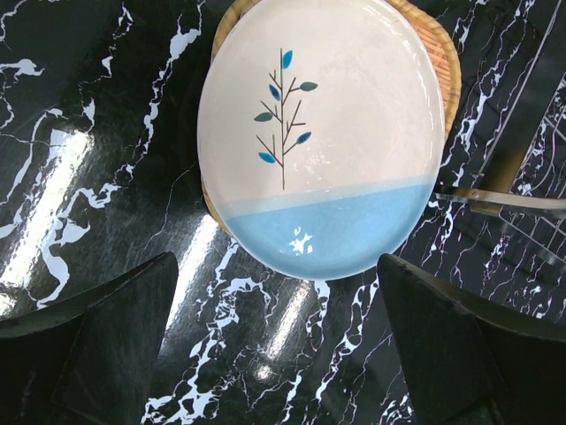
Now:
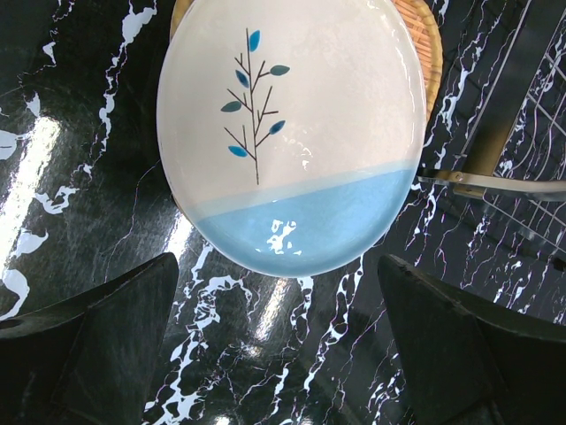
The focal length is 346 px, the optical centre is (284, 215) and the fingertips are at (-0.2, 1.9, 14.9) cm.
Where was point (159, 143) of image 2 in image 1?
[198, 145]
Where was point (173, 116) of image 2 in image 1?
[212, 122]
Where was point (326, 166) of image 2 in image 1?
[348, 177]
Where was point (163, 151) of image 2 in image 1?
[200, 152]
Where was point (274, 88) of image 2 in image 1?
[303, 103]
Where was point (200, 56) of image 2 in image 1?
[239, 71]
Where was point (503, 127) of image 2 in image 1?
[520, 149]
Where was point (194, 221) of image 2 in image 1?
[224, 219]
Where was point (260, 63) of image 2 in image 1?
[291, 79]
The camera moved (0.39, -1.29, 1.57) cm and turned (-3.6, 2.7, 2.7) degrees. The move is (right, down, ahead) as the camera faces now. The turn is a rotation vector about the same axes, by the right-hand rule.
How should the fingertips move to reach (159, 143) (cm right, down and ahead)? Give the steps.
Same point in image 1: (198, 145)
Lens distortion: small
Without the rotation = (198, 145) rotated by (3.6, -2.7, -2.7) degrees = (175, 126)
Disparity in y = 126 - 143 = -17 px
Pixels from centre = 126 - 215 = -89 px
Depth = (focal length * move down - pixels from centre * move ahead) / disparity = (346 * (-1.29) - (-89) * 1.57) / (-17) = (-446.34 - (-139.73)) / (-17) = -306.61 / (-17) = 18.0 cm
Right of the camera = (x - centre x) * depth / focal length = (159 - 284) * 18.0 / 346 = -6.5 cm
Down from the camera = (y - centre y) * depth / focal length = (143 - 215) * 18.0 / 346 = -3.7 cm
From the fingertips = (right, down, depth) - fingertips = (-6.5, -3.7, 18.0) - (-0.2, 1.9, 14.9) = (-6.3, -5.6, 3.1) cm
Between the fingers? no
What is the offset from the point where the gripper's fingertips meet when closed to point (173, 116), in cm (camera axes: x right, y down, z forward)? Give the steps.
Same point in image 1: (212, 122)
Lens distortion: small
Without the rotation = (212, 122) rotated by (3.6, -2.7, -2.7) degrees = (188, 101)
Disparity in x = 188 - 173 = 15 px
Pixels from centre = 188 - 284 = -96 px
Depth = (focal length * move right - pixels from centre * move ahead) / disparity = (346 * 0.39 - (-96) * 1.57) / 15 = (134.94 - (-150.72)) / 15 = 285.66 / 15 = 19.0 cm
Right of the camera = (x - centre x) * depth / focal length = (173 - 284) * 19.0 / 346 = -6.1 cm
Down from the camera = (y - centre y) * depth / focal length = (116 - 215) * 19.0 / 346 = -5.4 cm
From the fingertips = (right, down, depth) - fingertips = (-6.1, -5.4, 19.0) - (-0.2, 1.9, 14.9) = (-5.9, -7.3, 4.1) cm
Between the fingers? no
